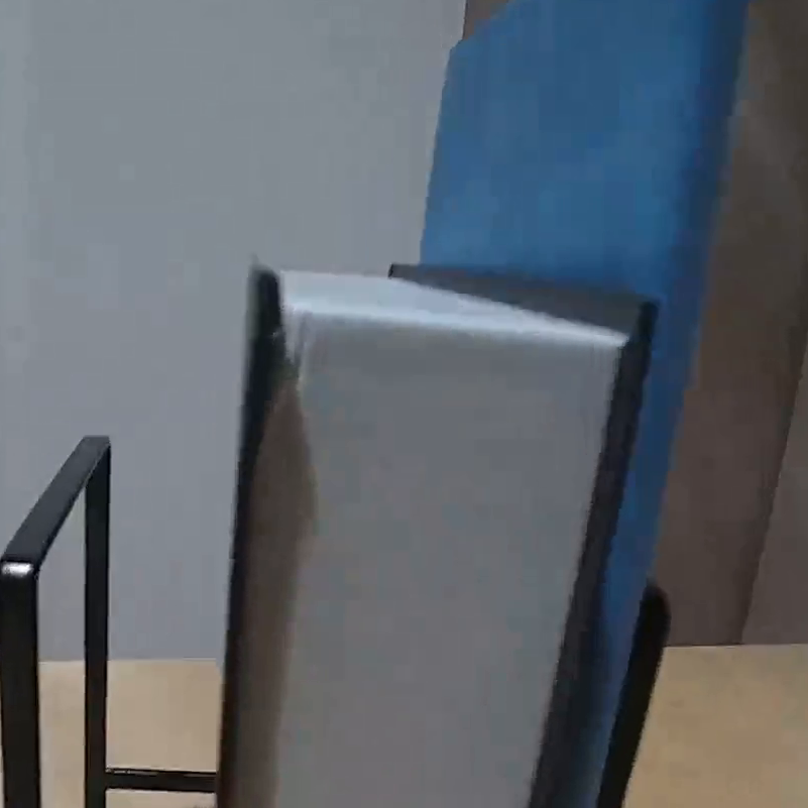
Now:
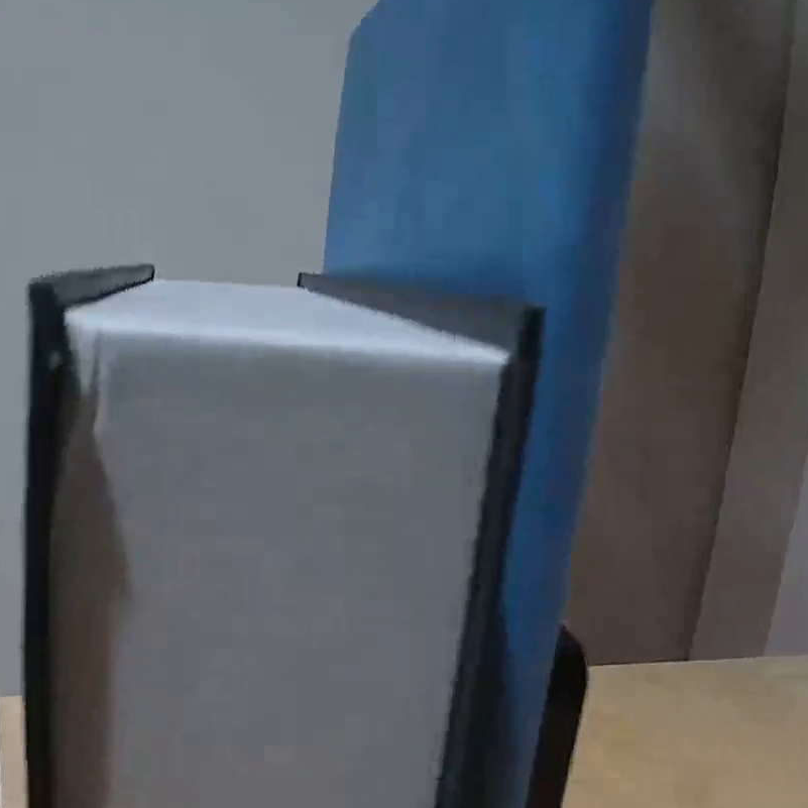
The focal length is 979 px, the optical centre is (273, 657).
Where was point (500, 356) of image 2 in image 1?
[621, 341]
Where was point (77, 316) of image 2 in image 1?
[288, 298]
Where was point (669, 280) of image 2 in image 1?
[726, 276]
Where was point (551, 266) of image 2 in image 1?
[651, 265]
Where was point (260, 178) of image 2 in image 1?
[324, 169]
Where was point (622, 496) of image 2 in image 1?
[675, 491]
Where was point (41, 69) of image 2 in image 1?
[112, 60]
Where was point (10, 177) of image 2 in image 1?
[80, 166]
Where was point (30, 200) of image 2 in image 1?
[99, 189]
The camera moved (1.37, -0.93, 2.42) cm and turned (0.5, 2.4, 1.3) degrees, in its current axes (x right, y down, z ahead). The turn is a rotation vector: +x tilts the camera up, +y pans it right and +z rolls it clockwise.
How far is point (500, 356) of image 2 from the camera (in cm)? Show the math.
In image 1: (621, 341)
Lens distortion: small
With the camera's turn undone = (621, 341) rotated by (-0.5, -2.4, -1.3) degrees = (568, 347)
Shift in x = 568 - 500 = 68 px
Pixels from centre = 568 - 273 = 295 px
Depth = (focal length · move right - pixels from centre · move ahead) / shift = (979 · 1.37 - 295 · 2.42) / 68 = (1341.23 - 713.9) / 68 = 627.33 / 68 = 9.2 cm
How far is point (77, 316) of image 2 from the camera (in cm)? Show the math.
In image 1: (288, 298)
Lens distortion: small
With the camera's turn undone = (288, 298) rotated by (-0.5, -2.4, -1.3) degrees = (239, 308)
Shift in x = 239 - 77 = 162 px
Pixels from centre = 239 - 273 = -34 px
Depth = (focal length · move right - pixels from centre · move ahead) / shift = (979 · 1.37 - (-34) · 2.42) / 162 = (1341.23 - (-82.28)) / 162 = 1423.51 / 162 = 8.8 cm
